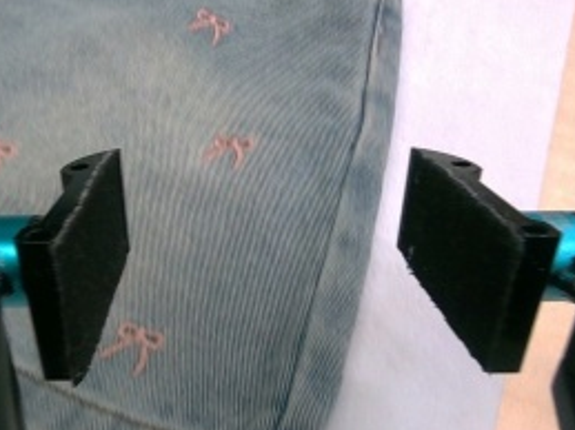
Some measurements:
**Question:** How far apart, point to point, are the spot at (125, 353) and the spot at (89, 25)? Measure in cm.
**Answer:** 14.0 centimetres

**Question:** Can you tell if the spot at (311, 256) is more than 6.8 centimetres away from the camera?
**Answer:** Yes

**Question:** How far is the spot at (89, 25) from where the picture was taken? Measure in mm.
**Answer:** 196 millimetres

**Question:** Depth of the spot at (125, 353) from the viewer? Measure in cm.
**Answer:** 14.1 centimetres

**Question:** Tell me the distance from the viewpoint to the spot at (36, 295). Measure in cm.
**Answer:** 7.1 centimetres

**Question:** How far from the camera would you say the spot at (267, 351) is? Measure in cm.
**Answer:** 14.5 centimetres

